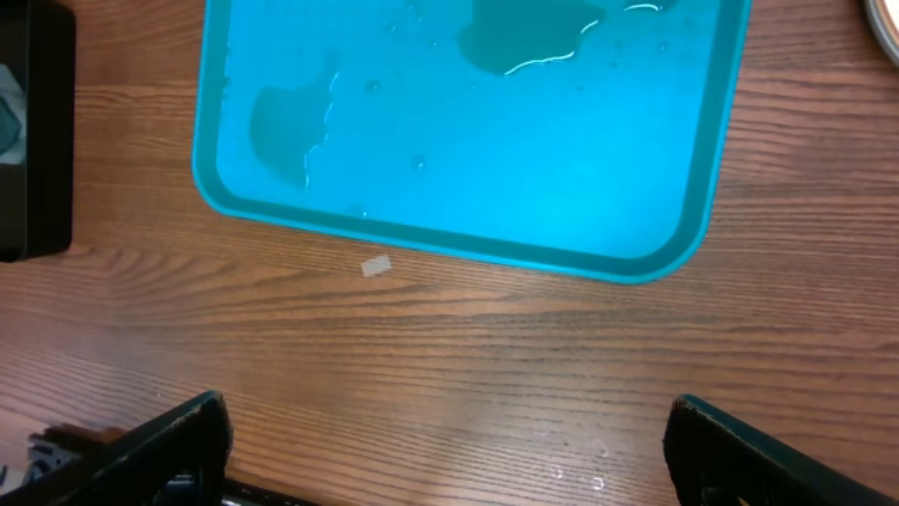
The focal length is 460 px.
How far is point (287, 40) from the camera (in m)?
0.383
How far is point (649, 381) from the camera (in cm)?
31.2
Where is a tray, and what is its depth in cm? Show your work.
Location: (495, 131)
Edges: (195, 141), (724, 141)
Size in pixels = 724 - 195 = 529 px
Actual size ~ 41.1 cm
Distance from the camera = focal length * actual size / size in pixels = 460 * 41.1 / 529 = 35.7 cm
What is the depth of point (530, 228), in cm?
33.1
